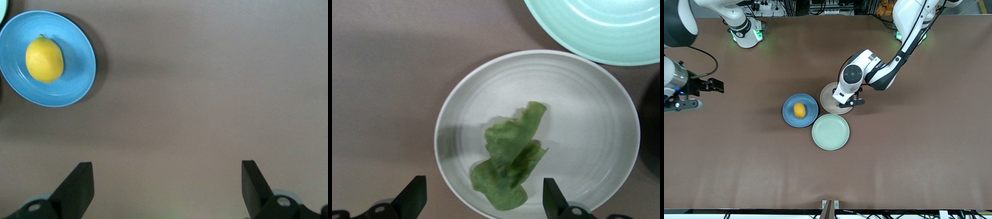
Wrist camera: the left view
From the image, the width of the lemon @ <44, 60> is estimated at 77 millimeters.
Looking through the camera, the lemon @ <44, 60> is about 455 millimeters away.
